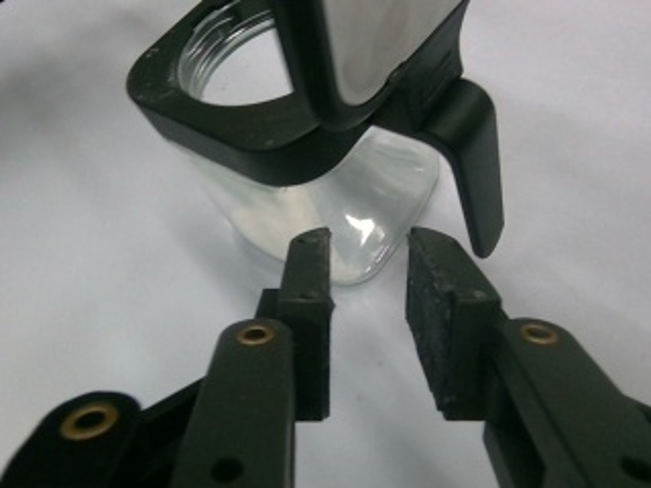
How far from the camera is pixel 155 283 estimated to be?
0.195 metres

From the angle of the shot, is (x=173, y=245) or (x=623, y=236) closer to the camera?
(x=623, y=236)

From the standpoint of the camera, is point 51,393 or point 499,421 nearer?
point 499,421

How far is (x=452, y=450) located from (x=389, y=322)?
0.045 meters

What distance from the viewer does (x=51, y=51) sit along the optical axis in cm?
33.7

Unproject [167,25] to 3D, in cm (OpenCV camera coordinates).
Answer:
(-11.0, -15.3, 30.9)

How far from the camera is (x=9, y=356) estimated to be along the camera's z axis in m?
0.199

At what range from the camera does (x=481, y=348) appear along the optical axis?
0.074m

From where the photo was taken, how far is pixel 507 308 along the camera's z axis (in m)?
0.146

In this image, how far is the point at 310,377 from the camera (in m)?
0.077

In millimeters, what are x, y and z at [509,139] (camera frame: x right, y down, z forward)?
(76, -43, 181)

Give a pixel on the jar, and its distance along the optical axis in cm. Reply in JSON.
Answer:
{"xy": [332, 204], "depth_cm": 18.8}

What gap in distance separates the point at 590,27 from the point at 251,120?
18.4 cm

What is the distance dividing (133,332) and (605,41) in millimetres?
242

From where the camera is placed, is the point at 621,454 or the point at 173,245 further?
the point at 173,245

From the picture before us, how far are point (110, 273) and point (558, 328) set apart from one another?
7.59 inches

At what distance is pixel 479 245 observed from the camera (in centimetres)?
13.1

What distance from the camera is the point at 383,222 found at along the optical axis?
0.177 metres
